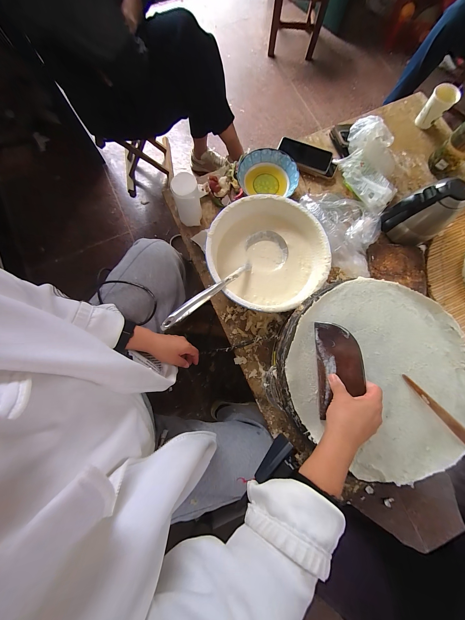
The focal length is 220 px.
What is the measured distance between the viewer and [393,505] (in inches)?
35.02

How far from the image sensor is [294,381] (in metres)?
0.41

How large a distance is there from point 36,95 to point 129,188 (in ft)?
2.19

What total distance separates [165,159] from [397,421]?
1469 millimetres

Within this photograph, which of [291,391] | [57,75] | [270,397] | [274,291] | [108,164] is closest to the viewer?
[291,391]

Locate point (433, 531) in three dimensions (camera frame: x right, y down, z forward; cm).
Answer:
(79.8, 87.9, 85.8)

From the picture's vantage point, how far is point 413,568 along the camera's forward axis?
1.480 feet

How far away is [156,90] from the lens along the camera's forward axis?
2.319 ft

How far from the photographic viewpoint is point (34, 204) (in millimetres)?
1168

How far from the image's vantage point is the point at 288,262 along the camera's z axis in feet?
1.83

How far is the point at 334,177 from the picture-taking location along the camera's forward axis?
2.149 ft

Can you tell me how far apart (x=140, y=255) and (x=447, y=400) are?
0.67 meters

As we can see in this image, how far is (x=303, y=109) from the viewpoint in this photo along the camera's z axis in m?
1.27

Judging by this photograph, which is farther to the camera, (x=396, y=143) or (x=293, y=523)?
(x=396, y=143)

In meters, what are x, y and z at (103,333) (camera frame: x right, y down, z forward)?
(-0.226, 0.041, 0.379)

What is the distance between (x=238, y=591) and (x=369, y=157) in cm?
92.0

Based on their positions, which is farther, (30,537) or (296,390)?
(296,390)

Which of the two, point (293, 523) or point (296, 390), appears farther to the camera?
point (296, 390)

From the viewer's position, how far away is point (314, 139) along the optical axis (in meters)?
0.68

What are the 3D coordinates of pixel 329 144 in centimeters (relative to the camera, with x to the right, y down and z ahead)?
(30.3, -51.9, 68.0)

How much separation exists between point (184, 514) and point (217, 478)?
3.34 inches

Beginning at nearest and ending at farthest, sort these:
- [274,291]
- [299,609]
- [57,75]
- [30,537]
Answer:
[30,537] < [299,609] < [274,291] < [57,75]

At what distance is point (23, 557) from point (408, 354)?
0.55 meters
